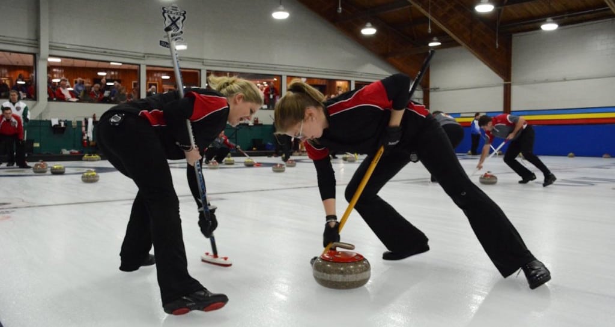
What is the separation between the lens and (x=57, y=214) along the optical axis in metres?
4.44

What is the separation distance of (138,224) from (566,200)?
4.76 metres

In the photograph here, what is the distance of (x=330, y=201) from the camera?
99.4 inches

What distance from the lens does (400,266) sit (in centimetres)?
275

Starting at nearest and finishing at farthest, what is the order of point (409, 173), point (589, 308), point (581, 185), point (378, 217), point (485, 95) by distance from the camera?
point (589, 308), point (378, 217), point (581, 185), point (409, 173), point (485, 95)

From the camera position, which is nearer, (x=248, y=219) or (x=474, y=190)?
(x=474, y=190)

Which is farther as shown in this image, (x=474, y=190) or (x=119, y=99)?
(x=119, y=99)

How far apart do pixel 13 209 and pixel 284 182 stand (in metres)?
3.82

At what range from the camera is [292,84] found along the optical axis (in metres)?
2.37

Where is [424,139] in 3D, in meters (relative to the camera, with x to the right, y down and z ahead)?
(0.58, -0.12, 2.53)

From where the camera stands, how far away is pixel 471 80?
21062 millimetres

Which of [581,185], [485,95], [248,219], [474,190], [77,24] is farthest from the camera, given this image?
[485,95]

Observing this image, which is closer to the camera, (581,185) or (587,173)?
(581,185)

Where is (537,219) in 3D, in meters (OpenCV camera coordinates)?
(1.94, 0.47, 4.27)

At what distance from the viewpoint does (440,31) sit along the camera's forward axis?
20359mm

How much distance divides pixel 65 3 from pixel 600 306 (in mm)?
16198

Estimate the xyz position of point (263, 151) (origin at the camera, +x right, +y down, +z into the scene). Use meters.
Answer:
(-1.56, -0.43, 17.97)

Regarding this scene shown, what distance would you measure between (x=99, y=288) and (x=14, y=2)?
48.2 ft

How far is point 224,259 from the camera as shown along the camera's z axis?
9.12ft

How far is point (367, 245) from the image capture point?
3.30 meters

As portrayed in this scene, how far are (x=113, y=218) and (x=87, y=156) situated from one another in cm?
1034

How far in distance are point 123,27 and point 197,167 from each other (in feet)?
49.0

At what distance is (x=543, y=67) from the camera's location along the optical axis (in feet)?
61.1
